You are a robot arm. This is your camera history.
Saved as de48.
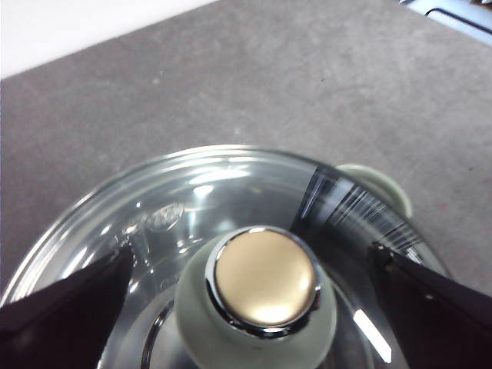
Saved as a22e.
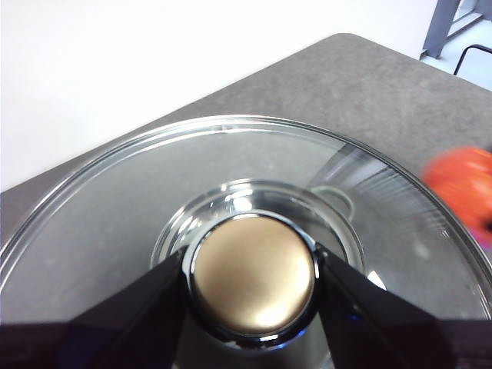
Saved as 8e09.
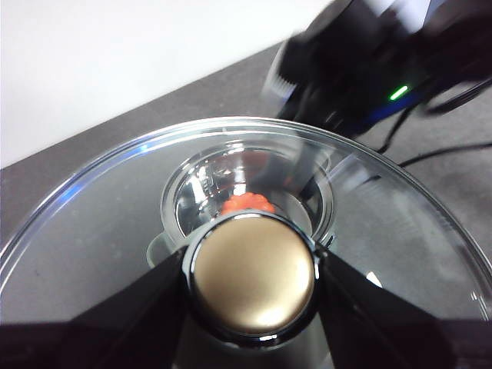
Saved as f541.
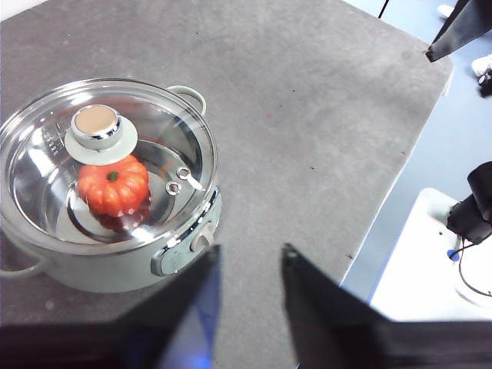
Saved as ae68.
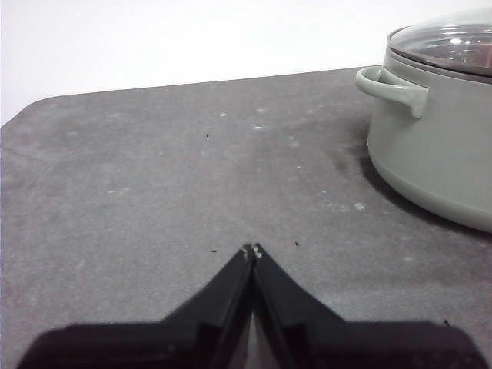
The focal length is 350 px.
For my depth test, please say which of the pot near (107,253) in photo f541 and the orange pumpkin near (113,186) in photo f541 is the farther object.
The orange pumpkin sits farther back.
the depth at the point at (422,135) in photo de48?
About 49.6 centimetres.
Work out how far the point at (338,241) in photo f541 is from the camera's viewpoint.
52.4 centimetres from the camera.
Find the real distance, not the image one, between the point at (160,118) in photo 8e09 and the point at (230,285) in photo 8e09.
They're about 79.1 centimetres apart.
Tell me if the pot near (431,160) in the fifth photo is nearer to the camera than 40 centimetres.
Yep
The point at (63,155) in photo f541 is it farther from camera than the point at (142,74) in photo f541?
Nope
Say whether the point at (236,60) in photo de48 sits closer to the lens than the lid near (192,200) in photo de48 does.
Nope
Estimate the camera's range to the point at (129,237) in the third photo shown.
The point at (129,237) in the third photo shown sits about 59.9 centimetres away.
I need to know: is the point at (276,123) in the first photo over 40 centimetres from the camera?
Yep
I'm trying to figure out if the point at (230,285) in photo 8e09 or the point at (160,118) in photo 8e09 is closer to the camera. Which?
The point at (230,285) in photo 8e09.
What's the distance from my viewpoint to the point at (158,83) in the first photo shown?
Depth: 51.3 centimetres.
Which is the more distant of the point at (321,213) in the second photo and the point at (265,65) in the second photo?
The point at (265,65) in the second photo is more distant.
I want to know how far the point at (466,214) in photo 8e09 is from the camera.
Estimated at 60.5 centimetres.
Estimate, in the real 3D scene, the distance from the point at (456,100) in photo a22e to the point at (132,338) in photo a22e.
About 90.6 centimetres.
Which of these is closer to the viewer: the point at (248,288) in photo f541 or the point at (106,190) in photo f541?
The point at (106,190) in photo f541 is in front.
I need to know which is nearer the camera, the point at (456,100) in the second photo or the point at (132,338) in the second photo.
The point at (132,338) in the second photo is nearer.
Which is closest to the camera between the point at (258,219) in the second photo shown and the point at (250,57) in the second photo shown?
The point at (258,219) in the second photo shown sits closer.
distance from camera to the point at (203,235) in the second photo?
Roughly 11.4 centimetres.
